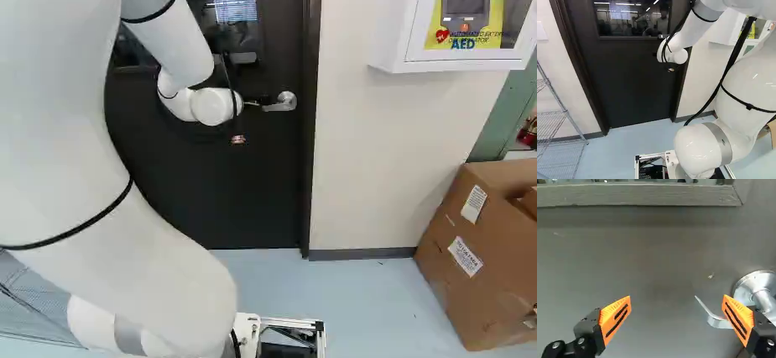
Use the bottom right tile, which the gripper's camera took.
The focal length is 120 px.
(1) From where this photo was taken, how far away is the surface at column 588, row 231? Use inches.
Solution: 7.2
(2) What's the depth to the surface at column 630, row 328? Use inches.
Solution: 12.0
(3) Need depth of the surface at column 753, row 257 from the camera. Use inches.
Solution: 7.0
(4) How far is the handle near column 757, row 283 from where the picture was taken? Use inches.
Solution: 7.5
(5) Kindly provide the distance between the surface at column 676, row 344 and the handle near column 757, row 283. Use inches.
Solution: 10.7
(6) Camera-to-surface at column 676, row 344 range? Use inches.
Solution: 13.4
